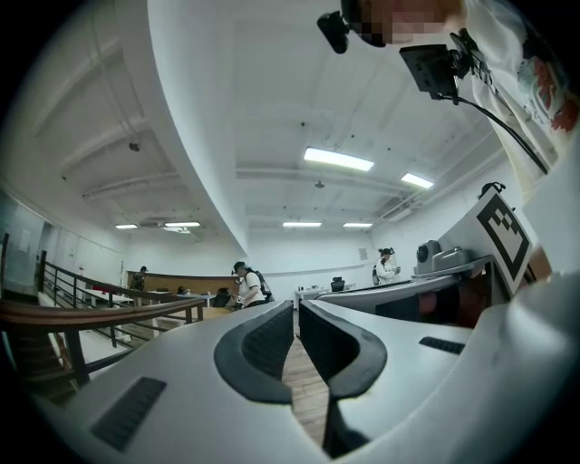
how far is the point at [168, 217] from the point at [333, 121] in real life
Answer in a sentence.
Measured point to point, the point at [333, 121] and the point at [168, 217] are 5.58 m apart.
Looking at this photo, what's the depth of the point at [302, 159]? Answer in a sentence.
Looking through the camera, the point at [302, 159] is about 2.81 m away.
When you look at this picture and think about how far things are from the camera, which would you say is nearer, the point at [178, 269] or the point at [333, 121]? Answer in a sentence.
Of the point at [178, 269] and the point at [333, 121], the lower depth value goes to the point at [333, 121].
What's nearer the camera in this picture, the point at [294, 201] or the point at [265, 160]? Answer in a sentence.
Of the point at [294, 201] and the point at [265, 160], the one in front from the camera's view is the point at [265, 160].
how about the point at [381, 175], is it farther than 7.1 m from the camera
Write 1 for yes and 0 for no.
0
Is the point at [168, 217] less than 6.8 m out from the lens? Write 1 for yes and 0 for no.
1
